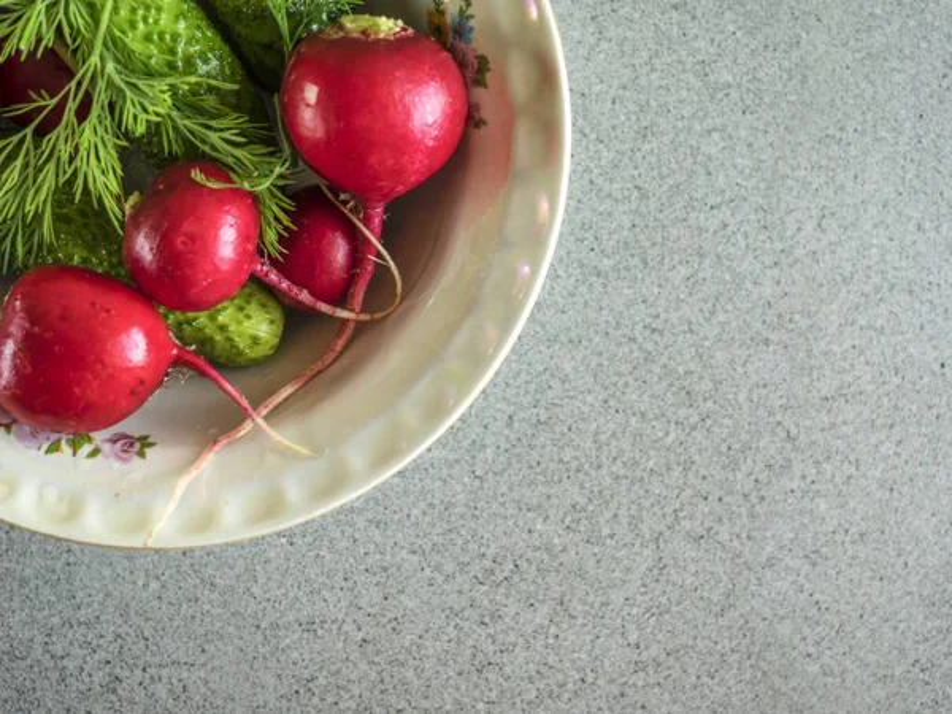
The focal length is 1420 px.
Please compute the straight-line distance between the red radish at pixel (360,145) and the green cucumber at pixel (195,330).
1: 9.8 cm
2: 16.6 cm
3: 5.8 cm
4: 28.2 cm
3: 5.8 cm
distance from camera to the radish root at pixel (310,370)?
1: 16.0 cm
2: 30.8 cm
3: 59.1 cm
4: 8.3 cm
2: 30.8 cm
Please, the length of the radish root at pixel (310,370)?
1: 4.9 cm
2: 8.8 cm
2: 8.8 cm
